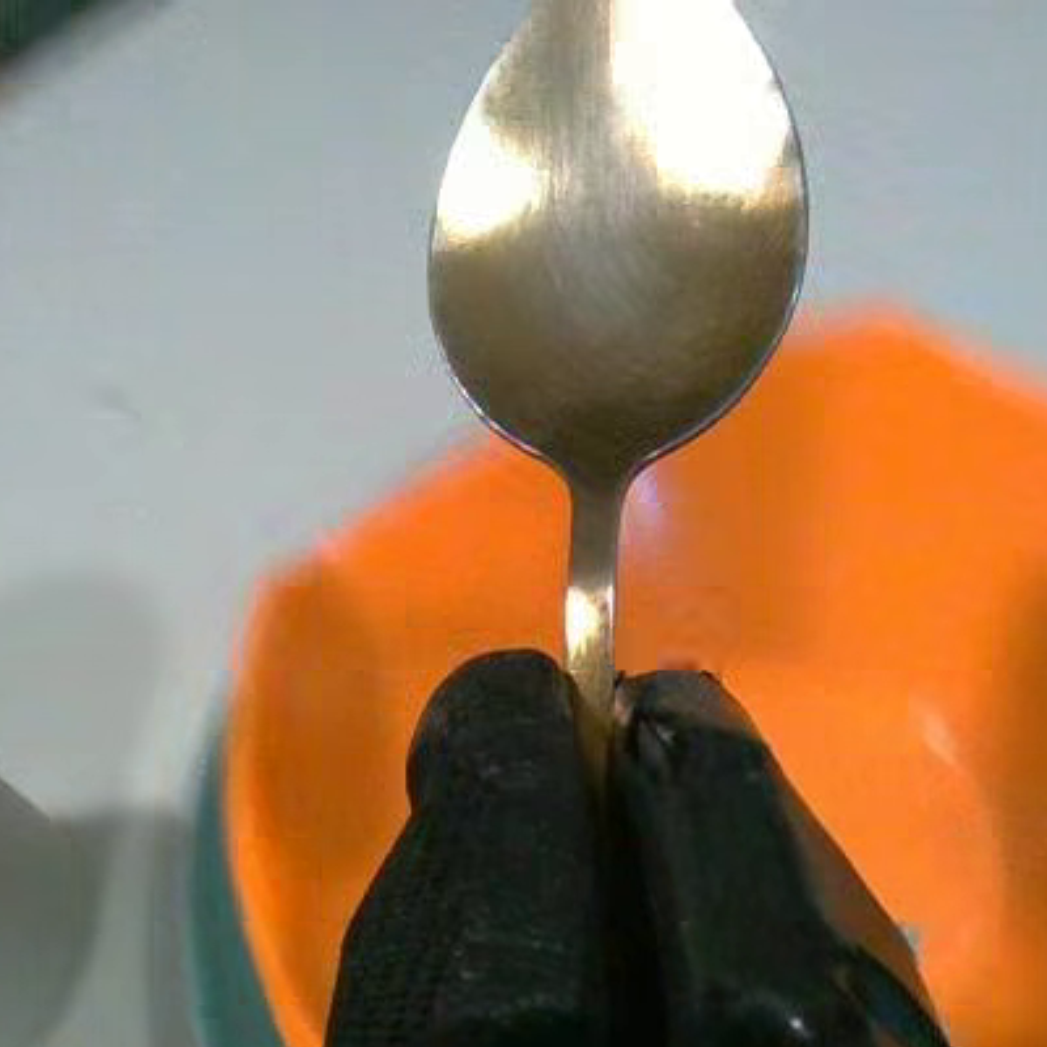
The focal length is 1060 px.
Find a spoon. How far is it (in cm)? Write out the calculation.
Position in the image: (621, 234)
Opposite edges: (429, 293), (720, 412)
Apparent size = √((720 - 429)² + (412 - 293)²) = 314 px
True size ≈ 3.5 cm
Depth = focal length · true size / apparent size = 1060 · 3.5 / 314 = 11.8 cm
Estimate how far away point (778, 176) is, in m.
0.106
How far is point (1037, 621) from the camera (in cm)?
19.8
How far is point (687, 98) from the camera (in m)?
0.108
